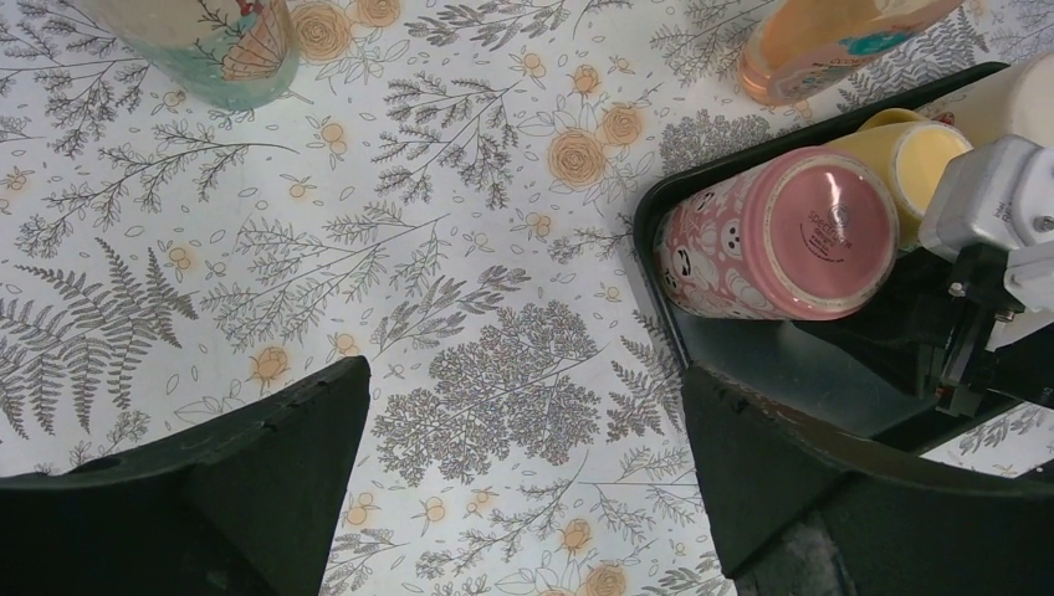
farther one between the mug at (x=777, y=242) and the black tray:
the black tray
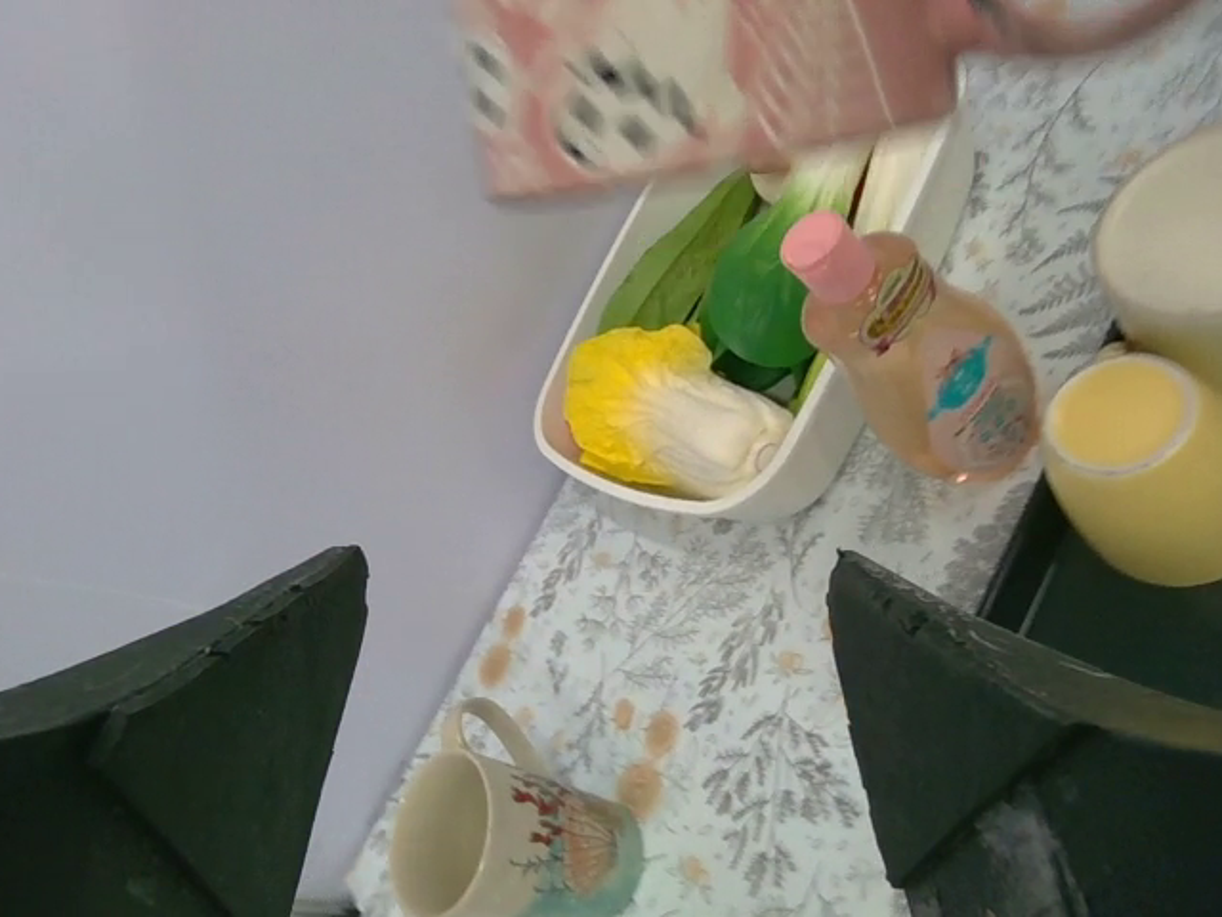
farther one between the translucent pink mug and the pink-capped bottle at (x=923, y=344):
the pink-capped bottle
